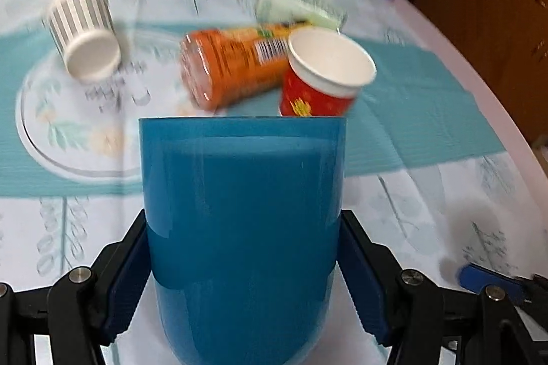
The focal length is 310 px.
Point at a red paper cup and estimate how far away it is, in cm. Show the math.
Location: (312, 97)
Edge pixels: (287, 69), (373, 80)
Span in the image = sqrt((373 - 287)**2 + (80 - 69)**2) = 87 px
True span ~ 6.4 cm
Depth = focal length * true span / span in the image = 310 * 6.4 / 87 = 22.8 cm
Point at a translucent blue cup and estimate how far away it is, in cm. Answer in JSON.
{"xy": [243, 198], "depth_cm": 7.8}
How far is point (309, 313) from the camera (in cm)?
9.2
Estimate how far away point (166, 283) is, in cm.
9.1
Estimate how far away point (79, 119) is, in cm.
22.9
